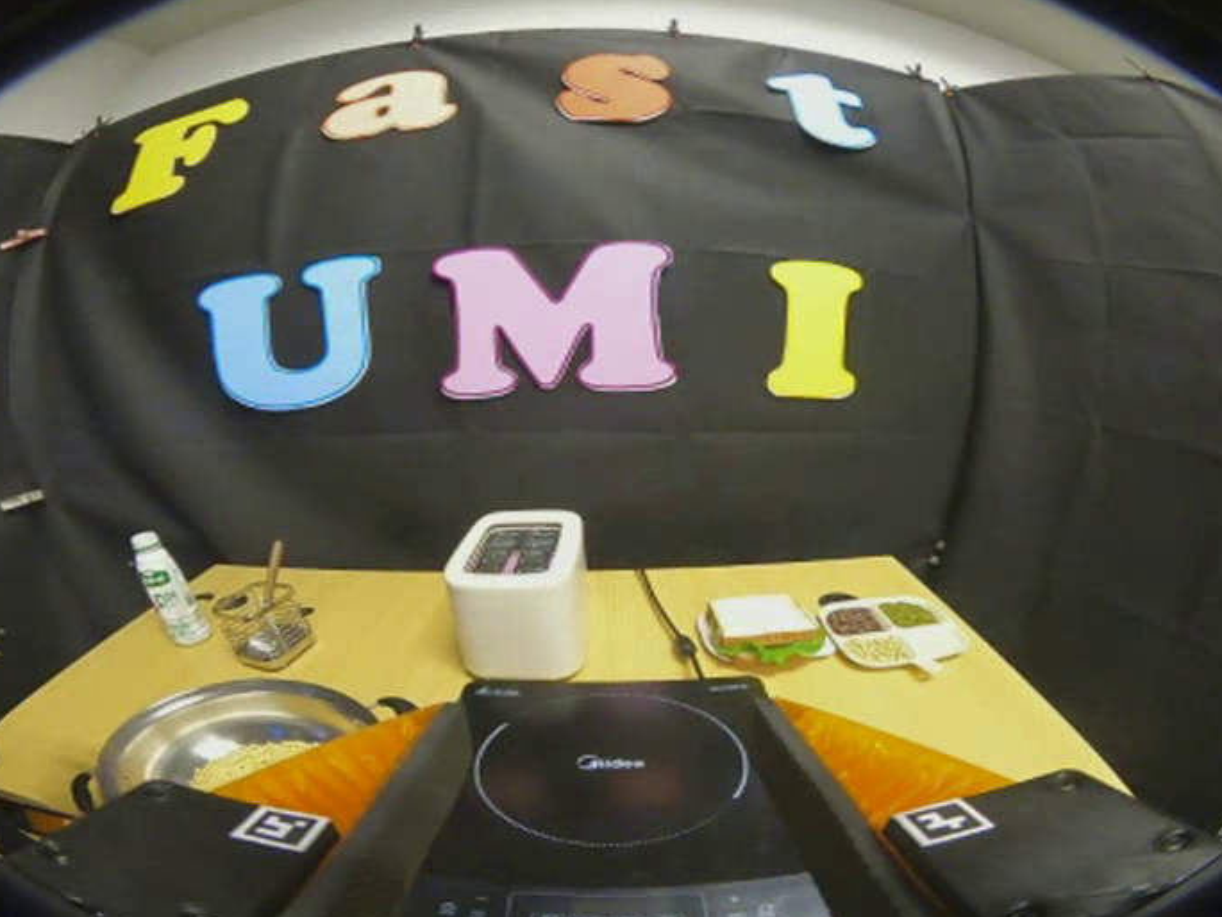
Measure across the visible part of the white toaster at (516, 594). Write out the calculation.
Physical size ≈ 12.2 cm
Opposite edges: (449, 594), (583, 594)
Size in the image = 583 - 449 = 134 px
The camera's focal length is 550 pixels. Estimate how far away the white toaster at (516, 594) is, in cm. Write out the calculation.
Distance = focal length × physical size / size in the image = 550 × 12.2 / 134 = 50.1 cm
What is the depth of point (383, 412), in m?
0.772
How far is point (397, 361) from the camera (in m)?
0.741
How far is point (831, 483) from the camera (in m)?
0.836
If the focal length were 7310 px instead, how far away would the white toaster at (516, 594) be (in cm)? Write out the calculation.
Distance = focal length × physical size / size in the image = 7310 × 12.2 / 134 = 665.5 cm
